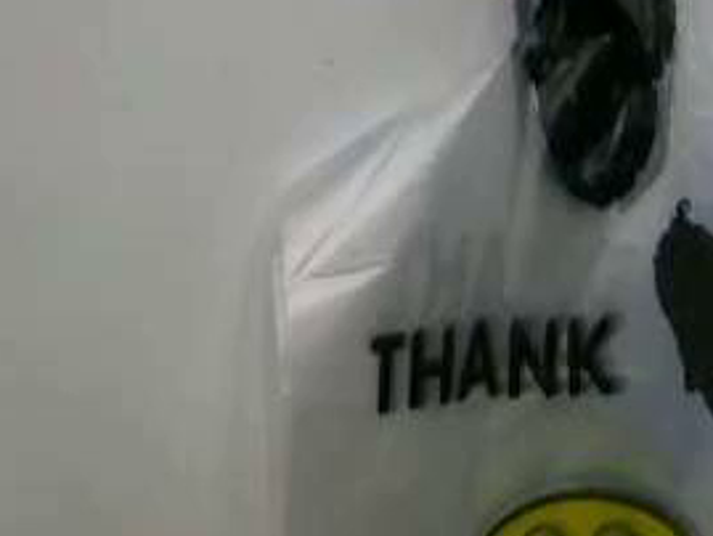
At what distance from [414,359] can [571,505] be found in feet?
0.342

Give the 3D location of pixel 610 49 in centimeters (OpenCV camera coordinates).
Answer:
(11.9, -7.8, 42.4)

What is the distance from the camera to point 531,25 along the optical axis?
1.395 feet

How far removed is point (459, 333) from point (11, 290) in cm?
21.4

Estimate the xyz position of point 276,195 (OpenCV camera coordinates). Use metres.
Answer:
(-0.039, -0.027, 0.414)

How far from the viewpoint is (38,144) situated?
1.235 feet

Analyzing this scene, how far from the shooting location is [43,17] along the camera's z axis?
0.370m

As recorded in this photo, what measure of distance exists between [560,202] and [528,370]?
0.064 m

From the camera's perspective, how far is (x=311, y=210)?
0.414 metres

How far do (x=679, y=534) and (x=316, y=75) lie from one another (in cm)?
25.4

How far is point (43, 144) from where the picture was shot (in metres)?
0.377

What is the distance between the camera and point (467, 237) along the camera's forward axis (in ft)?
1.391

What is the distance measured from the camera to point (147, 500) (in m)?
0.413

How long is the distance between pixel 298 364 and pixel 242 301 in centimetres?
4.4

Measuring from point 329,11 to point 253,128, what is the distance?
56mm

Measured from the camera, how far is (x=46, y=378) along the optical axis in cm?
39.1

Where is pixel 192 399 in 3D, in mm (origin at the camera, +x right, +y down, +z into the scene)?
(-80, 48, 413)

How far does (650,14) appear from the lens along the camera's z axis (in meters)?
0.413
